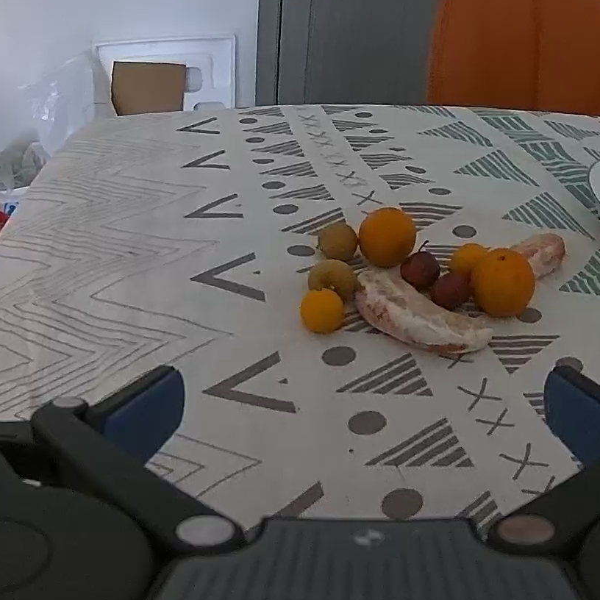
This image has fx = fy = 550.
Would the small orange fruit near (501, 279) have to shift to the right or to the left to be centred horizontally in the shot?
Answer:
Left
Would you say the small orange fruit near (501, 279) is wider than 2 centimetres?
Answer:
Yes
